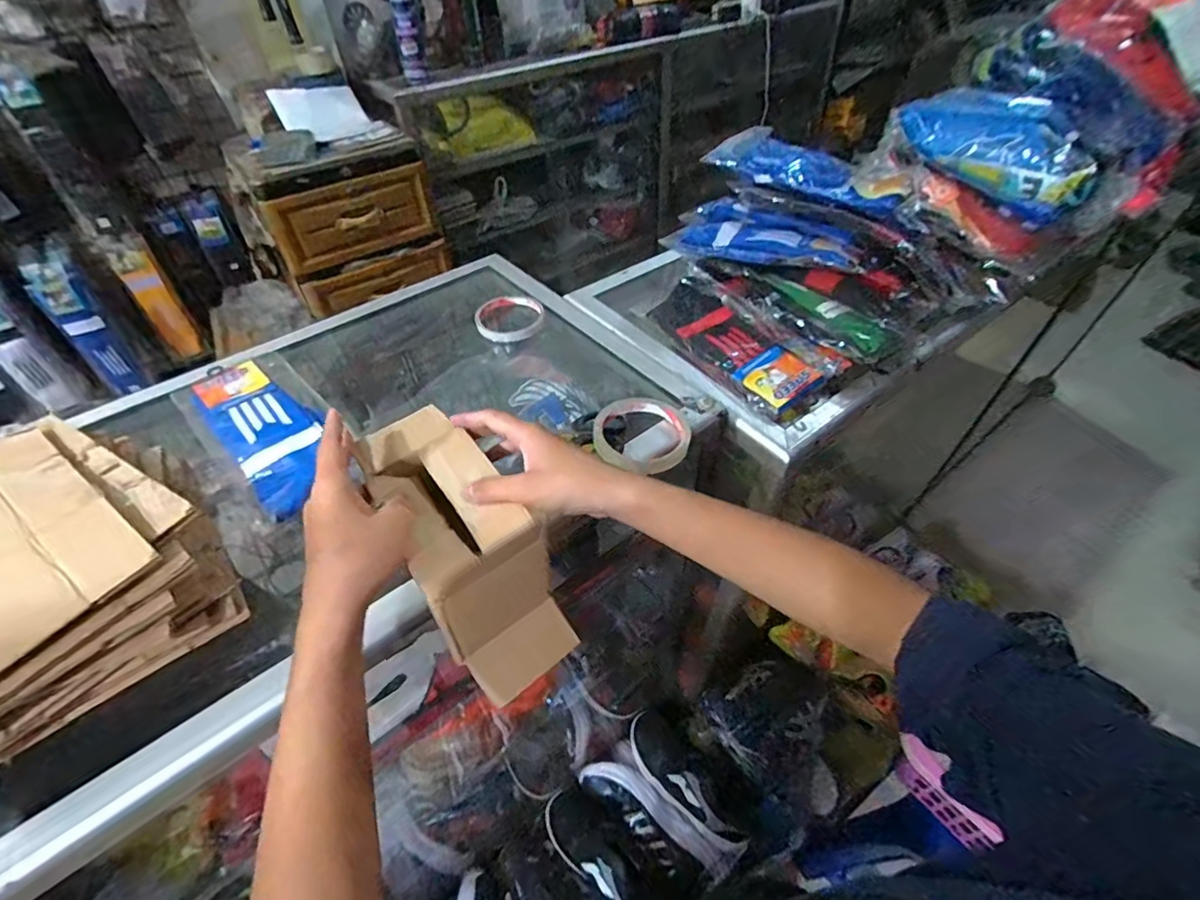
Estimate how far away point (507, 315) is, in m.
0.67
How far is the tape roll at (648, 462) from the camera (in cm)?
51.7
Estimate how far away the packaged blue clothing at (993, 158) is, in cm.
74.2
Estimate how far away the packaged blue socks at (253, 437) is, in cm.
54.0
